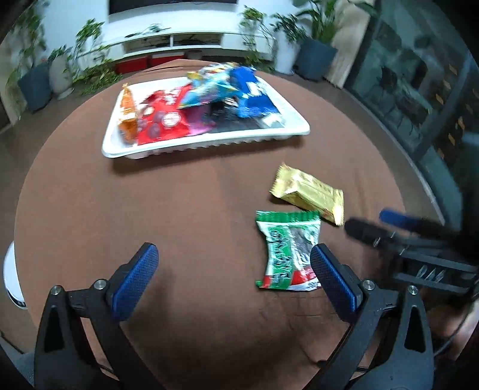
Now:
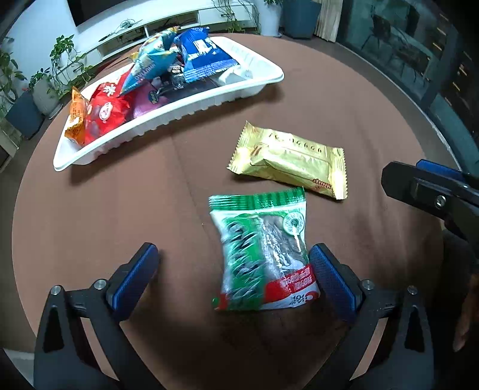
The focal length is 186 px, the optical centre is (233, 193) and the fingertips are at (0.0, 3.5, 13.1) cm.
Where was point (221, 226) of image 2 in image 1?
[265, 232]
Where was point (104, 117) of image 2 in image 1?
[168, 124]
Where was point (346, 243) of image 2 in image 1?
[341, 254]
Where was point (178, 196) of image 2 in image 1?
[228, 205]
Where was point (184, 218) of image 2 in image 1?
[234, 223]
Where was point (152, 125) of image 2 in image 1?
[206, 144]
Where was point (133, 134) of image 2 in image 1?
[187, 146]
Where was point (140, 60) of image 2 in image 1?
[209, 86]
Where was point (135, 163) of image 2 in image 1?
[187, 171]
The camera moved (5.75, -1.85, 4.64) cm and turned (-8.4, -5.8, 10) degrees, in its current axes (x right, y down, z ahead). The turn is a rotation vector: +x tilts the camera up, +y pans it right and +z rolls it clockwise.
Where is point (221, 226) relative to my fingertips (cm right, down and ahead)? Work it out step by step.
Match in image 1: (265, 232)
Lens distortion: small
With the camera's turn undone = (265, 232) rotated by (8.4, 5.8, -10) degrees = (288, 197)
Shift in x = 288 - 221 = 67 px
Pixels from centre = 288 - 233 = 55 px
Depth = (focal length · move right - pixels from centre · move ahead) / shift = (186 · 5.75 - 55 · 4.64) / 67 = (1069.5 - 255.2) / 67 = 814.3 / 67 = 12.2 cm
Right of the camera = (x - centre x) · depth / focal length = (221 - 233) · 12.2 / 186 = -0.8 cm
Down from the camera = (y - centre y) · depth / focal length = (226 - 193) · 12.2 / 186 = 2.2 cm
Offset = (right, down, depth) - fingertips = (-0.8, 2.2, 12.2) - (0.0, 3.5, 13.1) = (-0.8, -1.3, -0.9) cm
Would closing now pinch that exact spot? maybe
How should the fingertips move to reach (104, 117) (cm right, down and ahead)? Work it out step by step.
Match in image 1: (168, 124)
Lens distortion: too large to triangulate
Depth ≈ 14.5 cm
Right of the camera ≈ -13.3 cm
Down from the camera ≈ -7.8 cm
Offset = (right, down, depth) - fingertips = (-13.3, -7.8, 14.5) - (0.0, 3.5, 13.1) = (-13.3, -11.3, 1.4) cm
Would closing now pinch that exact spot? no
